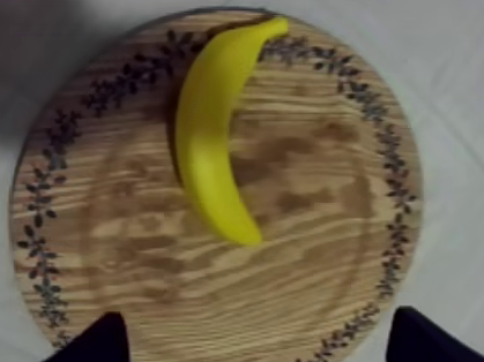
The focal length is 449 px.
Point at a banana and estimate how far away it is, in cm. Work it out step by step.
Location: (208, 141)
Edge pixels: (212, 229), (236, 26)
Apparent span = sqrt((236 - 212)^2 + (229 - 26)^2) = 204 px
True span ≈ 13.4 cm
Distance from the camera = focal length * true span / apparent span = 449 * 13.4 / 204 = 29.5 cm
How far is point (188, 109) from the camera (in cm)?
26.6
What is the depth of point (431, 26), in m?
0.331
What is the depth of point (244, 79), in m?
0.272
